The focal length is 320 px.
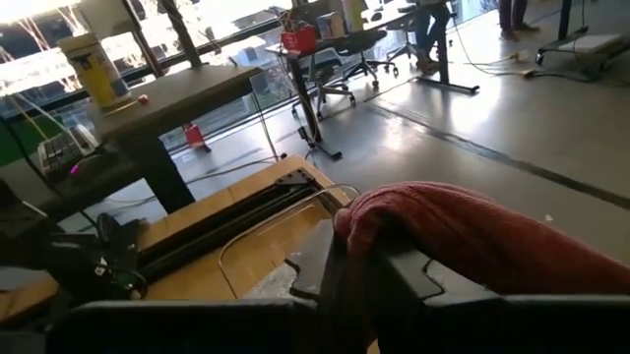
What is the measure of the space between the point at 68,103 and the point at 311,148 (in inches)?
86.02

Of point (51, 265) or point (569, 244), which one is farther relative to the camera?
point (51, 265)

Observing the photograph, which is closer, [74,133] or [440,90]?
[74,133]

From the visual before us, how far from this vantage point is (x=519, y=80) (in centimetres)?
265.6

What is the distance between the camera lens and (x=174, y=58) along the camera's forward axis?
8.716 feet

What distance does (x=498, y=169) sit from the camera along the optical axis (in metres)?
1.79

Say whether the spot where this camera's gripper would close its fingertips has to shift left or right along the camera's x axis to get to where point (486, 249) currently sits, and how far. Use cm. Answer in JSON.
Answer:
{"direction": "right", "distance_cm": 3.7}

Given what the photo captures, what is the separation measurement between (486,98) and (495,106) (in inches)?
6.86

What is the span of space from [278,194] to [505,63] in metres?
3.22

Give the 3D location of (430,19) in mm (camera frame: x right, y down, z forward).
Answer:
(1011, -1466, 2917)

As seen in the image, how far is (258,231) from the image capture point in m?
0.53

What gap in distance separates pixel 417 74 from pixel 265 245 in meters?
3.37

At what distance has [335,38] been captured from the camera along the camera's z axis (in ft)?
7.41

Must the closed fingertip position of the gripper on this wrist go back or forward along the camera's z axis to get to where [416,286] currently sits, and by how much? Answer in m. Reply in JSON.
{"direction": "back", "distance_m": 0.046}

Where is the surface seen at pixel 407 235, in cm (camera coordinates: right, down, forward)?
(2.4, 1.6, 9.0)

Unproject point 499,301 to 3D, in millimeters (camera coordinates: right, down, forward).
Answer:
(22, 15, 38)

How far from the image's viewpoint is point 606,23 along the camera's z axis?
2741 millimetres

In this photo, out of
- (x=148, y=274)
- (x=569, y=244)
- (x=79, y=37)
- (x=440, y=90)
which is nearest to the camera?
(x=569, y=244)

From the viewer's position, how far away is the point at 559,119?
2029 millimetres

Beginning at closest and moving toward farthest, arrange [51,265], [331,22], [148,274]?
[51,265] < [148,274] < [331,22]

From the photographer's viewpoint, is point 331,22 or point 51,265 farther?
point 331,22

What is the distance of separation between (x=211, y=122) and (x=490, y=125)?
2.76 m

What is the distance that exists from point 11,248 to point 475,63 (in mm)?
3621

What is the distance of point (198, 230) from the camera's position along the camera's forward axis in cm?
56.1

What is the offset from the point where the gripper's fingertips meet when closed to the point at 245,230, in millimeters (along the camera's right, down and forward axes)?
(-138, 70, 434)

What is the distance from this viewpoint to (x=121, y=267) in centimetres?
47.3

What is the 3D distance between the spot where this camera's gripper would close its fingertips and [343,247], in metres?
0.02
